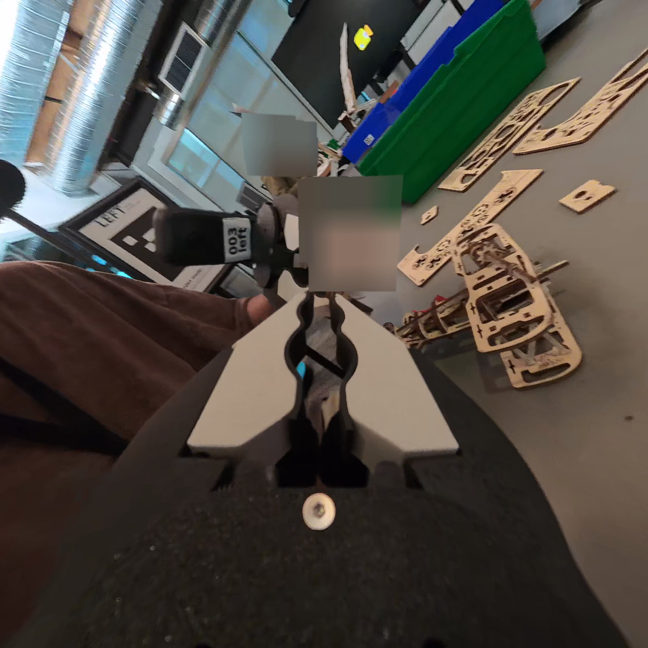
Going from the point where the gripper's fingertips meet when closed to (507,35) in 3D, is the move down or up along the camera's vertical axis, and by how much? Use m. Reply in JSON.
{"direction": "up", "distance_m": 0.401}

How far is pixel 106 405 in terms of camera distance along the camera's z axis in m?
0.28

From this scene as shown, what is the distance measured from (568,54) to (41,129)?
470.1cm

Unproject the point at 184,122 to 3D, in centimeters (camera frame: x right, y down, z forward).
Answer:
(-225.1, -324.7, 438.5)

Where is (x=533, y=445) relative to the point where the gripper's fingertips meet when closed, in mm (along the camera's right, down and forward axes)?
(119, 84, 1)

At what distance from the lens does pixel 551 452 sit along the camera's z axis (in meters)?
0.15

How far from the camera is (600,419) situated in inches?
5.44

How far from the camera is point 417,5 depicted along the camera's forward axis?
1372 millimetres

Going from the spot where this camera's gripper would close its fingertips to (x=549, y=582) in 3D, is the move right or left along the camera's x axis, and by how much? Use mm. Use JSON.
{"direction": "right", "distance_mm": 38}

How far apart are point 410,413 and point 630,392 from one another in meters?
0.14

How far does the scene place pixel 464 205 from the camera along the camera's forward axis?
0.37m

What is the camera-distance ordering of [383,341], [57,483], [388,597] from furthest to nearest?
[57,483] > [383,341] > [388,597]

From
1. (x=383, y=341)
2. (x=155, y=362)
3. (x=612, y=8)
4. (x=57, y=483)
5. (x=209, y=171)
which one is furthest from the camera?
(x=209, y=171)

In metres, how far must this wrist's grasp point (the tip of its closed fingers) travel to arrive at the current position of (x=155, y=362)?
0.28

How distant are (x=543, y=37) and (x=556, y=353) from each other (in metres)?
0.60

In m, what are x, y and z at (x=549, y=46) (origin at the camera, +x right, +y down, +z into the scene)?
(0.380, -0.468, 0.458)

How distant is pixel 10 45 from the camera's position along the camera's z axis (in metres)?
1.88

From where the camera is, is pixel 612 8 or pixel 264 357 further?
pixel 612 8

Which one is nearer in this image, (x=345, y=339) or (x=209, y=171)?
(x=345, y=339)

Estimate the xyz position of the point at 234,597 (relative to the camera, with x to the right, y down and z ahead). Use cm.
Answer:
(-1.3, 4.0, 4.0)

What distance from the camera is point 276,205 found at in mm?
226

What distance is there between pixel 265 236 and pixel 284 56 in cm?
403.0

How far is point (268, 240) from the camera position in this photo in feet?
0.77

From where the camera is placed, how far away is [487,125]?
1.495 ft

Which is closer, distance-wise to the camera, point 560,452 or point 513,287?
point 560,452

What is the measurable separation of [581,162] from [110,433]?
51.5 cm

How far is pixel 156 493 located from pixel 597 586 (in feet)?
0.56
